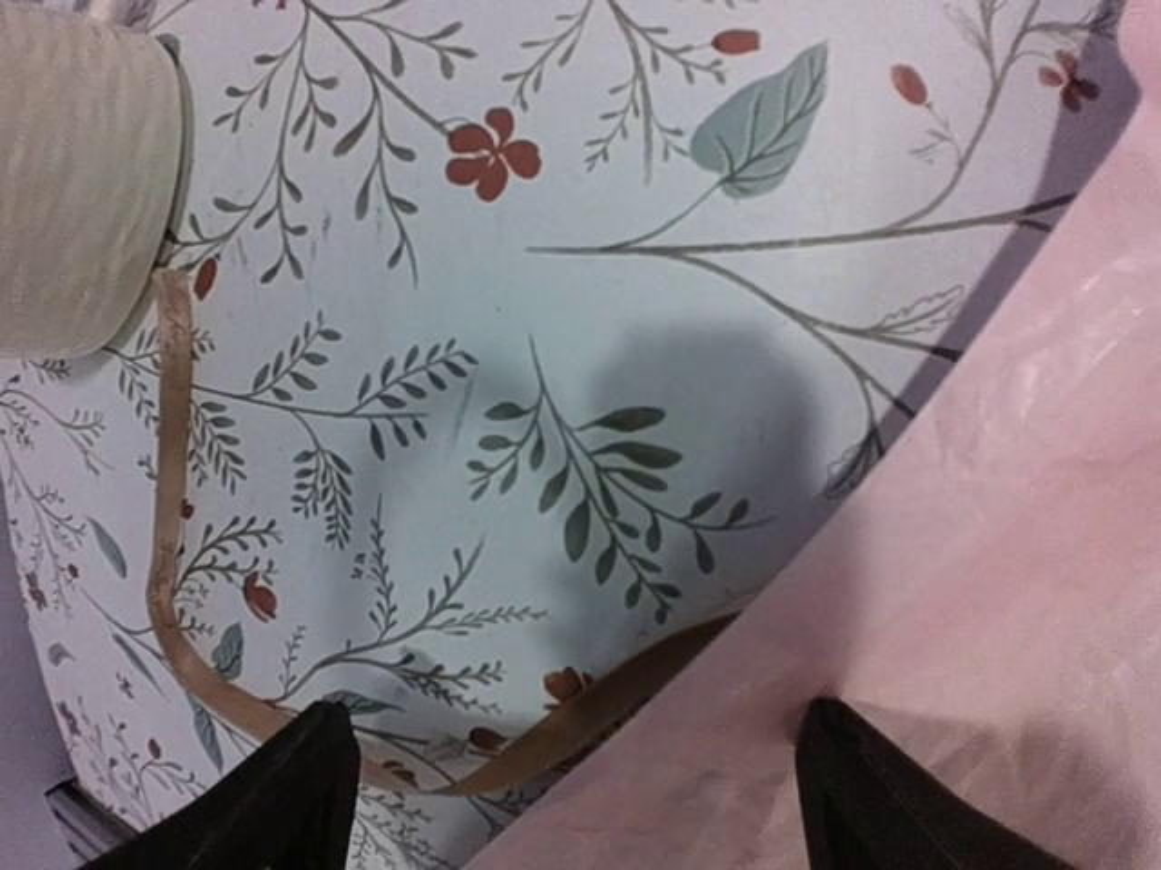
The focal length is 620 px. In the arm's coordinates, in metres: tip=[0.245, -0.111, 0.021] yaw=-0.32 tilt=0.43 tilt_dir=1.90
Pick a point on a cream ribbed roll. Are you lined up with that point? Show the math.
Cream ribbed roll: at (73, 182)
Spot straight below the gripper: (604, 687)
Gap right in the image: about -0.112 m
Gap up in the image: about 0.106 m
Image right, in the arm's axes = (cos(yaw), sin(yaw)) = (cos(-0.32), sin(-0.32)) = (0.949, -0.315)
Image up, in the arm's axes = (-sin(yaw), cos(yaw)) = (0.315, 0.949)
Move = gap right * image right + gap up * image up = -0.112 * (0.949, -0.315) + 0.106 * (0.315, 0.949) = (-0.073, 0.136) m
New position = tip + move = (0.245, -0.111) + (-0.073, 0.136) = (0.172, 0.025) m
Distance to move = sqrt((-0.073)^2 + 0.136^2) = 0.154 m
Lined up (within 0.02 m)? 0.154 >= 0.02, so no
